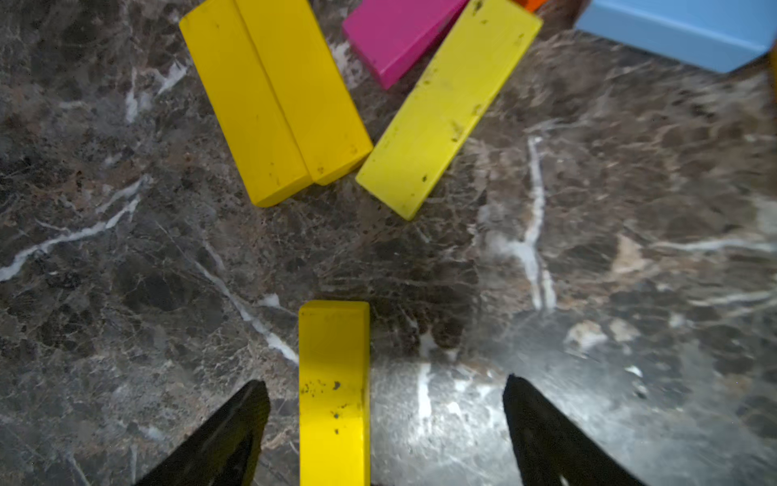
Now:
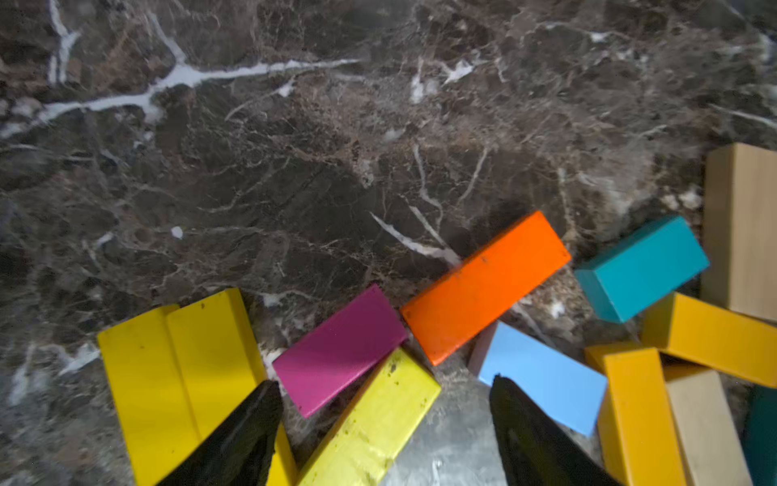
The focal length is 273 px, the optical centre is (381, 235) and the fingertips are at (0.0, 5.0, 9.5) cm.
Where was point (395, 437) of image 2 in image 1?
[484, 82]
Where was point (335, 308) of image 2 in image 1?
out of view
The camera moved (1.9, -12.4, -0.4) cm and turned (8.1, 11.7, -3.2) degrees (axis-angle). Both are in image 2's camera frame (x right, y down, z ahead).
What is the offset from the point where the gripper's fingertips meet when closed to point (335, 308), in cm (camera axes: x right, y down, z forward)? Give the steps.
Match in image 1: out of view, so can't triangulate
Depth ≈ 14.5 cm
Right of the camera ≈ -2.4 cm
Down from the camera ≈ 3.6 cm
Offset = (right, down, depth) - fingertips = (-2.4, 3.6, 14.5) - (0.0, 5.0, 9.5) = (-2.4, -1.4, 5.0) cm
Between the fingers? no
